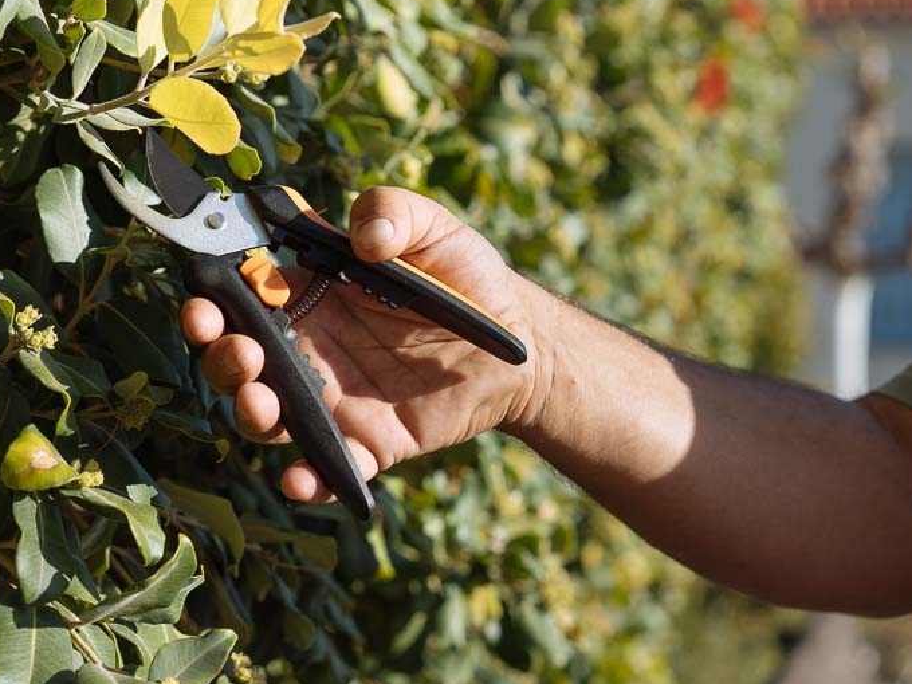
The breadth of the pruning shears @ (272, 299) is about 5.8 centimetres.
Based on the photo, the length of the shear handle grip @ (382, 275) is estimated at 13.8 centimetres.
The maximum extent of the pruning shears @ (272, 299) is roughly 19.3 centimetres.
